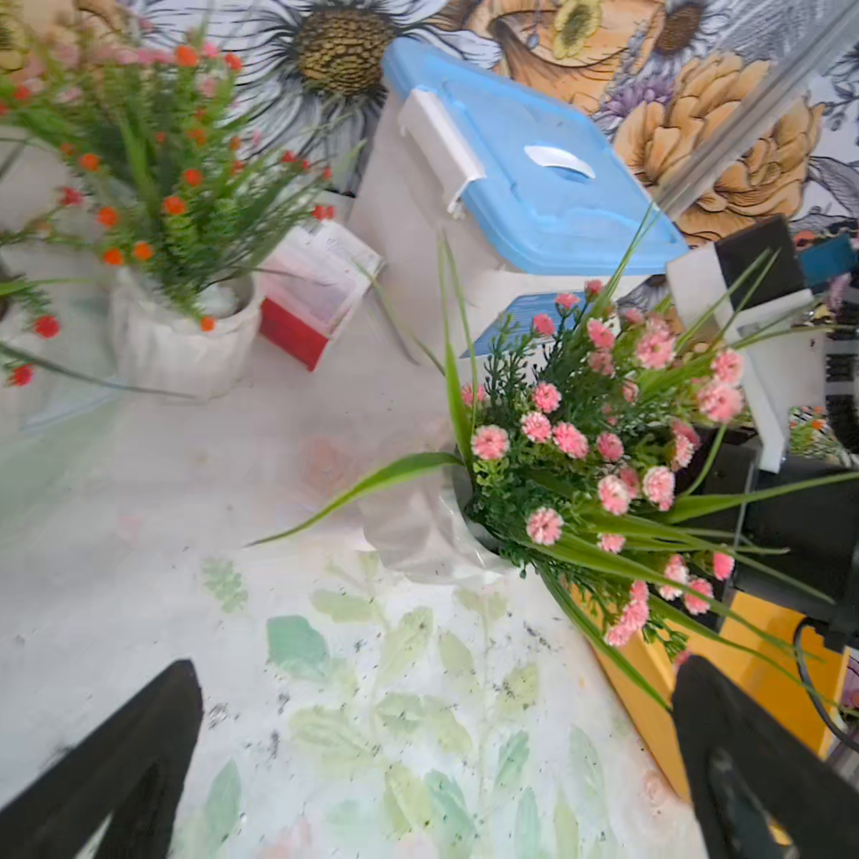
Which direction, right or left, would a robot push the potted gypsophila seen at <194, 210> to get it to the blue lid seen at <556, 219>? Answer: right
For the blue lid seen at <556, 219> to reach the potted gypsophila seen at <194, 210>, which depth direction relative to the camera is needed: farther or closer? Answer: closer
